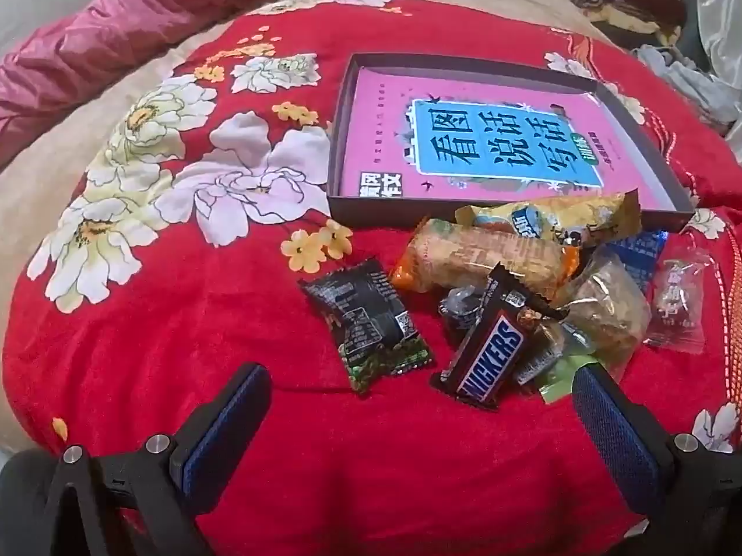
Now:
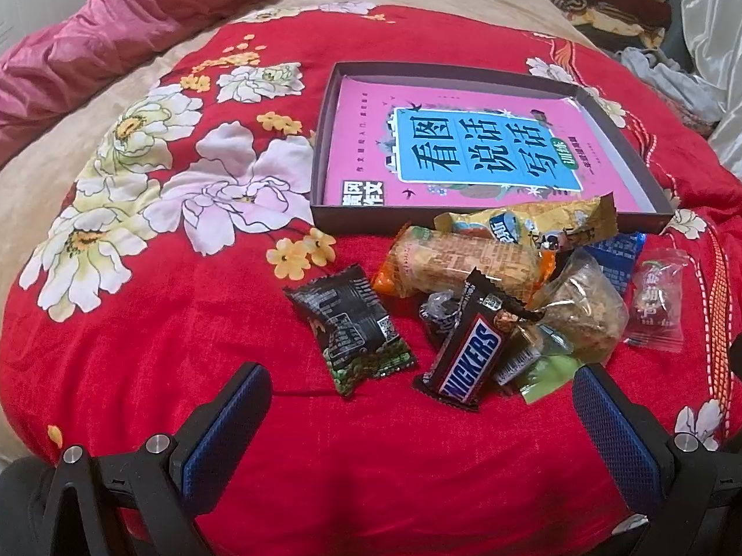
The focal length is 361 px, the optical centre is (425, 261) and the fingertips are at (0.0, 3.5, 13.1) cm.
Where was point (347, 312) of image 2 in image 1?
[364, 306]
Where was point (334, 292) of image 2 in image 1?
[351, 285]
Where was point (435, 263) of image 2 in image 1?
[456, 257]
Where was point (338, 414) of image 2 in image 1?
[353, 411]
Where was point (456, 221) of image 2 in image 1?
[478, 214]
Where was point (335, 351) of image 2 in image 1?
[351, 347]
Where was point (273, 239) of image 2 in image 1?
[288, 231]
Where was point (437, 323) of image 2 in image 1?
[457, 320]
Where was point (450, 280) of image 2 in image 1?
[471, 275]
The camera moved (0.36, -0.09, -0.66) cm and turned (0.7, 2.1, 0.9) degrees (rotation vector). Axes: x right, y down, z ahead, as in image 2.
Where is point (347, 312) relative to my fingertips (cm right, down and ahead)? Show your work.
In image 1: (364, 306)
Lens distortion: small
Without the rotation = (364, 306) rotated by (-0.7, -2.1, -0.9) degrees = (351, 312)
Shift in x = 351 − 347 = 4 px, too small to triangulate
Estimated depth ≈ 18.5 cm
Right of the camera = (x − centre x) × depth ÷ focal length = (347 − 425) × 18.5 ÷ 361 = -4.0 cm
Down from the camera = (y − centre y) × depth ÷ focal length = (312 − 261) × 18.5 ÷ 361 = 2.6 cm
From the fingertips = (right, down, depth) − fingertips = (-4.0, 2.6, 18.5) − (0.0, 3.5, 13.1) = (-4.0, -0.9, 5.4) cm
Between the fingers? no
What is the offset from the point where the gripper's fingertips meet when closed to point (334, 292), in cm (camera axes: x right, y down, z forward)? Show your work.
In image 1: (351, 285)
Lens distortion: small
Without the rotation = (351, 285) rotated by (-0.7, -2.1, -0.9) degrees = (337, 291)
Shift in x = 337 − 334 = 3 px, too small to triangulate
Estimated depth ≈ 18.7 cm
Right of the camera = (x − centre x) × depth ÷ focal length = (334 − 425) × 18.7 ÷ 361 = -4.7 cm
Down from the camera = (y − centre y) × depth ÷ focal length = (292 − 261) × 18.7 ÷ 361 = 1.6 cm
From the fingertips = (right, down, depth) − fingertips = (-4.7, 1.6, 18.7) − (0.0, 3.5, 13.1) = (-4.7, -1.9, 5.6) cm
Between the fingers? no
